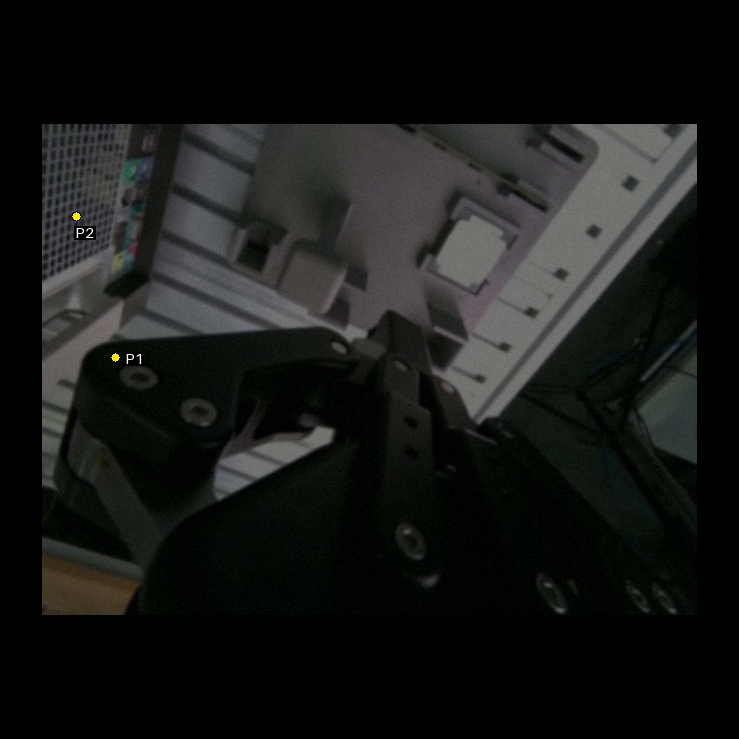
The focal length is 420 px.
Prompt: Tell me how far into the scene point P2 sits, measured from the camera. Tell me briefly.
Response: Estimated at 237 mm.

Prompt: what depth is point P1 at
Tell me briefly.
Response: I'd estimate 78 mm.

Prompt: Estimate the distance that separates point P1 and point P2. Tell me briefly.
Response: Best guess: 219 mm.

